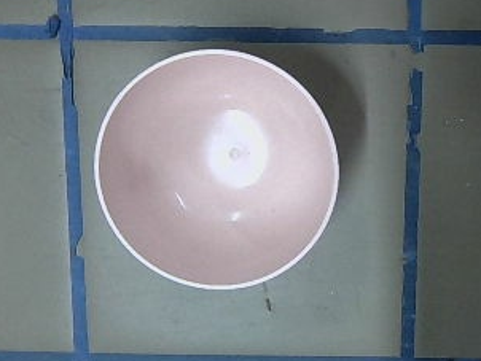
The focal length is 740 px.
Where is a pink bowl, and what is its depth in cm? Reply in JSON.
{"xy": [217, 161], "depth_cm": 51.3}
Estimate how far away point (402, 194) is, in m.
0.524
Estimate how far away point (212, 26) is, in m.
0.505
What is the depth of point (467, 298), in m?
0.536
